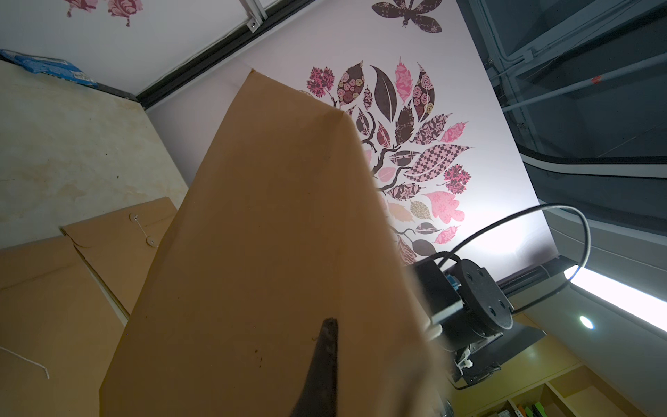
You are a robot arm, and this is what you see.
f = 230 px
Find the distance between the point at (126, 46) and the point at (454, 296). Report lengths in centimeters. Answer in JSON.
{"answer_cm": 79.1}
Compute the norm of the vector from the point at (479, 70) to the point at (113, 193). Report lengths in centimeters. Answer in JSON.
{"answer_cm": 95.7}
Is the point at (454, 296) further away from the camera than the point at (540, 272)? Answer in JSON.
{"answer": false}
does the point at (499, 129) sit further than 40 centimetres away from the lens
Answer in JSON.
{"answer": true}
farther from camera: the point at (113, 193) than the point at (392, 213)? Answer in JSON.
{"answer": false}
